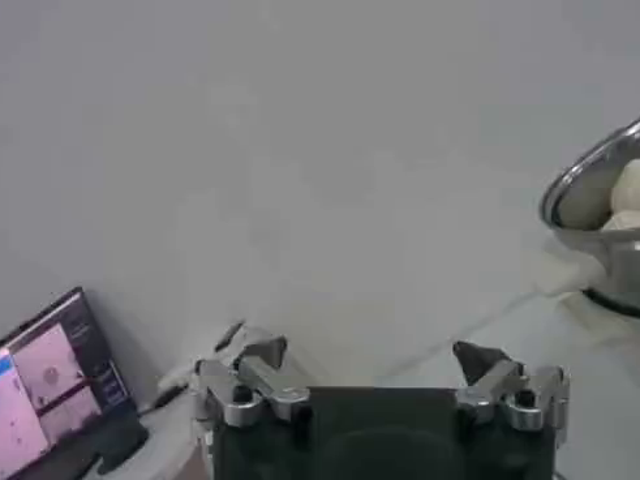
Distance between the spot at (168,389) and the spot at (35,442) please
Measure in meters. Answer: About 0.331 m
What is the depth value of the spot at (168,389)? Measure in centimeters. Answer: About 73.5 cm
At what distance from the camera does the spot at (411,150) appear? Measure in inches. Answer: About 26.8 in
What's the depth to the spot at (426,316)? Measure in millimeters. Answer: About 739 mm
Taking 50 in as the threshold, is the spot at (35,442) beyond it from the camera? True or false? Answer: False
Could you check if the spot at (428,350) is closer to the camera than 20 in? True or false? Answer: False
